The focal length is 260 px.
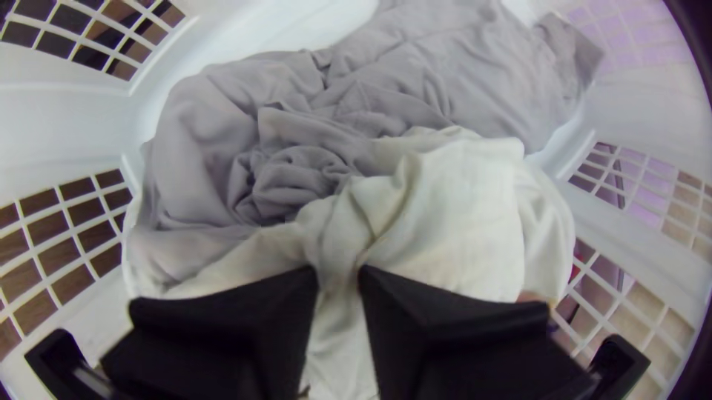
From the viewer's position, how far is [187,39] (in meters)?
0.158

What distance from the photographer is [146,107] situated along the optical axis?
0.567 ft

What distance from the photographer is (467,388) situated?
3.2 cm

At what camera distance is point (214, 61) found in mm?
170

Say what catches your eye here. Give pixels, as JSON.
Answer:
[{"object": "bunched cream-white cloth", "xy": [459, 214]}]

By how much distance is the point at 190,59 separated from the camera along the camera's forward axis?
0.170 meters

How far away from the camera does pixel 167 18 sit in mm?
131

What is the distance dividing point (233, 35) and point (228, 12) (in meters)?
0.026

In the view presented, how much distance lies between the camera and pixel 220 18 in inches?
6.26

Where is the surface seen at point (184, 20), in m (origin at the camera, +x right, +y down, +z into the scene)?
(-0.130, -0.156, 0.143)

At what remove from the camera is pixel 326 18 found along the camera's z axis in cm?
16.4

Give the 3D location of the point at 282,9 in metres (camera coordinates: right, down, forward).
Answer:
(-0.046, -0.163, 0.163)
